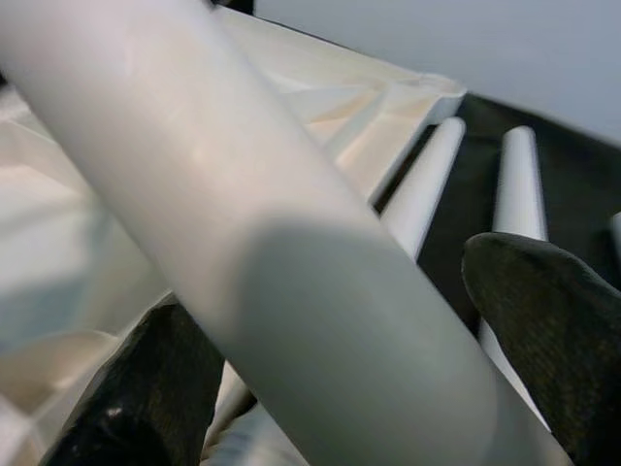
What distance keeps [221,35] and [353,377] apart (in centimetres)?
6.7

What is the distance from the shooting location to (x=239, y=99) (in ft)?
0.23

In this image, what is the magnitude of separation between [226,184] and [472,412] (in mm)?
58

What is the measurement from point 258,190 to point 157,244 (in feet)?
0.06

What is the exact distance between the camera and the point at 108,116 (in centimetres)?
6.7

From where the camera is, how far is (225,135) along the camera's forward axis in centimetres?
6.8

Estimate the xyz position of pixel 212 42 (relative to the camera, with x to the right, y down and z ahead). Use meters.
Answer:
(-0.018, -0.034, 0.073)

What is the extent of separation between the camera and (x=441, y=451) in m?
0.07

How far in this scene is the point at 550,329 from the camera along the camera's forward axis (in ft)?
0.22

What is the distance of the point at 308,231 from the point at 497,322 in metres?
0.05

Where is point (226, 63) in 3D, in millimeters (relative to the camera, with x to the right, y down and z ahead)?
(-16, -30, 73)

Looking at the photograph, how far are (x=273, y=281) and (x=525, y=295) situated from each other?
0.160ft

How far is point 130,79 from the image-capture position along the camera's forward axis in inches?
2.65

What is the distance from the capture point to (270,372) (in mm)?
67

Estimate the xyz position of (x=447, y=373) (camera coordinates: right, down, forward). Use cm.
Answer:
(2.4, 2.6, 7.0)

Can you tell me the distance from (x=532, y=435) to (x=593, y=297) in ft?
0.09

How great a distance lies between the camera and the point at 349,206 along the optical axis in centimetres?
7.0

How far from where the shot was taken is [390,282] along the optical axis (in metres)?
0.07
